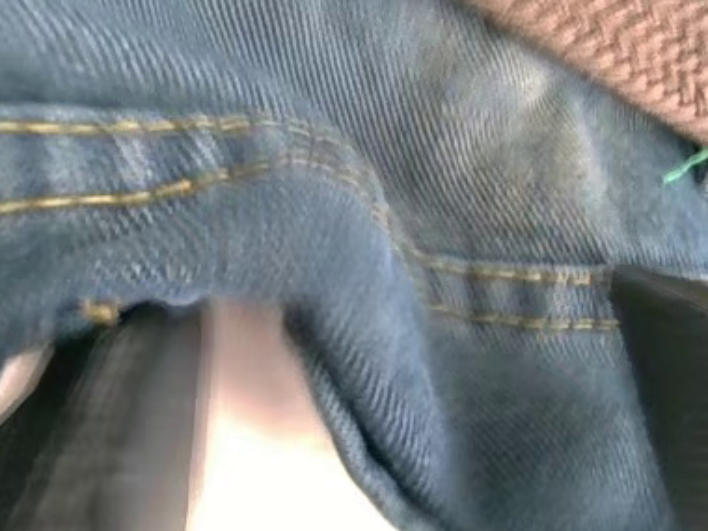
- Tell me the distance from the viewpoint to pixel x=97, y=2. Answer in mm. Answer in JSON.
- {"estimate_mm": 82}
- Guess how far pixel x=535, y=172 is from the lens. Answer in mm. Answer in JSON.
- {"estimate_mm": 109}
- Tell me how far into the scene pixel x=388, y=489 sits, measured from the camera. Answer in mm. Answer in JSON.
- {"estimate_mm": 92}
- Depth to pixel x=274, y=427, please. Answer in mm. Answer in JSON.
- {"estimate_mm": 101}
